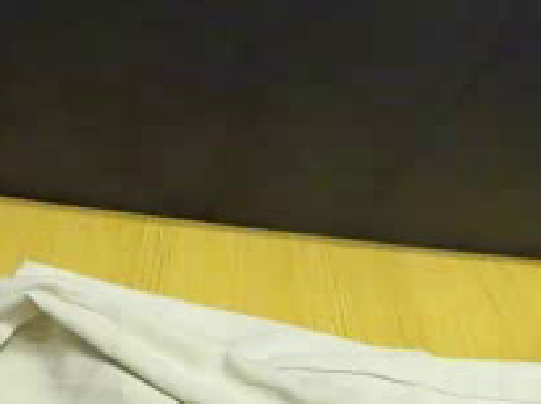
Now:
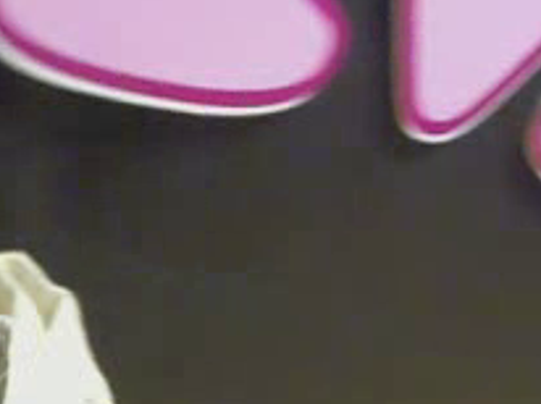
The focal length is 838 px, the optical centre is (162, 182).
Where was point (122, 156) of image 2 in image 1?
out of view
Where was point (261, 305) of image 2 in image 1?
out of view
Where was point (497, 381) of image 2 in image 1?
out of view
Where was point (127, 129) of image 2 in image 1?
out of view
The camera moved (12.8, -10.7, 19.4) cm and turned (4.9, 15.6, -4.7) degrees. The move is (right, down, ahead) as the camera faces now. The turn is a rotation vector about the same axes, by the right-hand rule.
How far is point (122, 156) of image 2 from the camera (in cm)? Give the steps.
Same point in image 1: out of view, so can't triangulate
Depth ≈ 27.0 cm
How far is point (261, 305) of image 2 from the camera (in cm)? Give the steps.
Same point in image 1: out of view, so can't triangulate
Depth ≈ 31.6 cm
